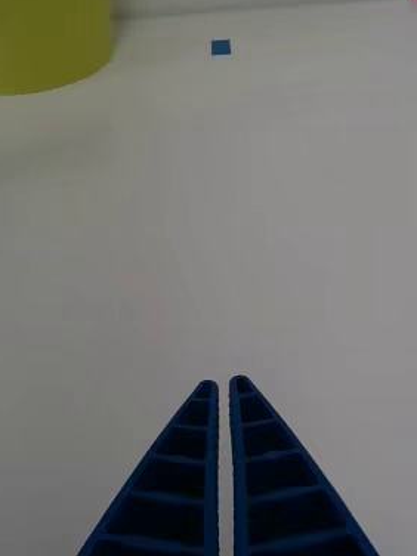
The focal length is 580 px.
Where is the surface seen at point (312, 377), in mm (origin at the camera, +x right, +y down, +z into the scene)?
(48, 45, 271)

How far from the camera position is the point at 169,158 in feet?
1.360

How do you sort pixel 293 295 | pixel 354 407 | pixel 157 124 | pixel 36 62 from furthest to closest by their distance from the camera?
pixel 36 62, pixel 157 124, pixel 293 295, pixel 354 407

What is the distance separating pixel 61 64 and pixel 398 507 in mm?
437

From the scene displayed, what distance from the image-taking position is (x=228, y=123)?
446 millimetres

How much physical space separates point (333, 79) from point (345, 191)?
16.9 cm

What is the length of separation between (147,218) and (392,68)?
286 millimetres

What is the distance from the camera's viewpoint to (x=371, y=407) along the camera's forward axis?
0.845ft

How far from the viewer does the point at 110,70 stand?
532mm

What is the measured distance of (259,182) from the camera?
1.267 ft

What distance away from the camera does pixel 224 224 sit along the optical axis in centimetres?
35.6

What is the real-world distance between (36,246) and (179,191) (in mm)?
98

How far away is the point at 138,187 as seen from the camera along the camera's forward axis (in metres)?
0.391

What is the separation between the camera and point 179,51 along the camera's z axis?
1.824 ft

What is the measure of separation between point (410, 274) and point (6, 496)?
0.223 m

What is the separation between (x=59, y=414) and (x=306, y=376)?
11.2 cm

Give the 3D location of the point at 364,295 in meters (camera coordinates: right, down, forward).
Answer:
(0.082, 0.009, 0.306)

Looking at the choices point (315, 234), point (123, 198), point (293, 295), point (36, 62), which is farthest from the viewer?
point (36, 62)

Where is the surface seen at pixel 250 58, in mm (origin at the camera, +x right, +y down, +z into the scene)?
(40, -208, 535)

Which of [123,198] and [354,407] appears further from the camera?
[123,198]

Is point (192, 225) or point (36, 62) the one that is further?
point (36, 62)

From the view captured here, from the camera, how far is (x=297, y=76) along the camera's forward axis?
502 millimetres

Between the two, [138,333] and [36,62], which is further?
[36,62]
